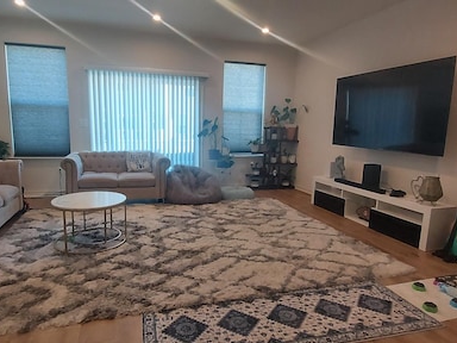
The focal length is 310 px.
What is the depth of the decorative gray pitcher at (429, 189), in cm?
315.4
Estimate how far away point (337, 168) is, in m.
4.625
